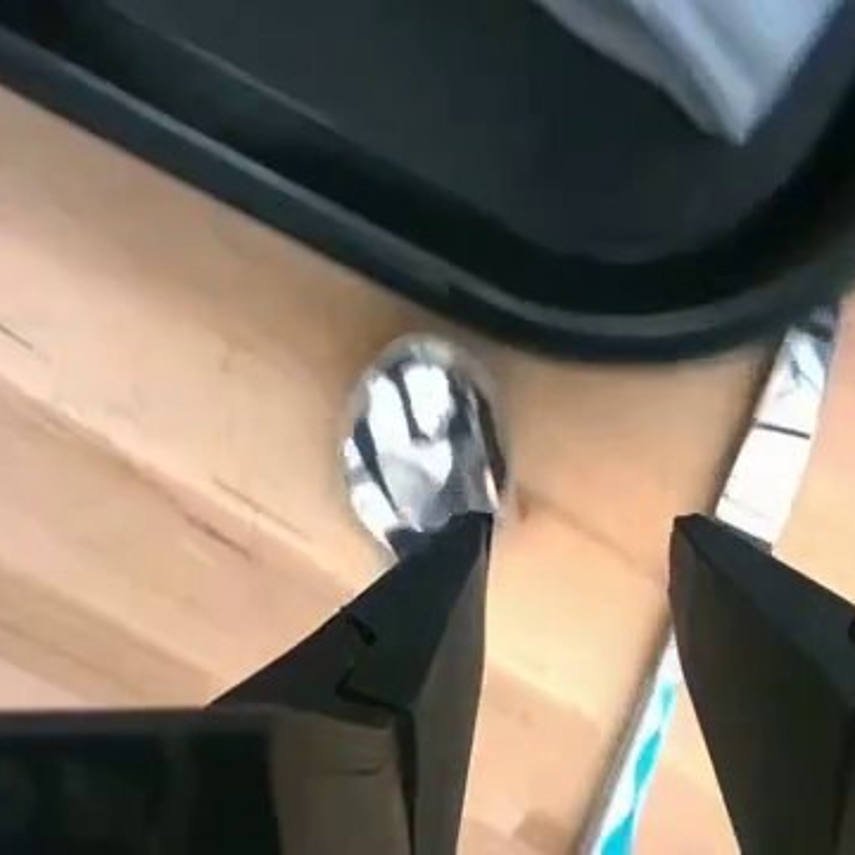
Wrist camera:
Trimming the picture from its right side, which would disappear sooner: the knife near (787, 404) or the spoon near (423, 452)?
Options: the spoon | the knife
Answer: the knife
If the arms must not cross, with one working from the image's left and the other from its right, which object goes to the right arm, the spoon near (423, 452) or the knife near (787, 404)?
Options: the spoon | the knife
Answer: the knife
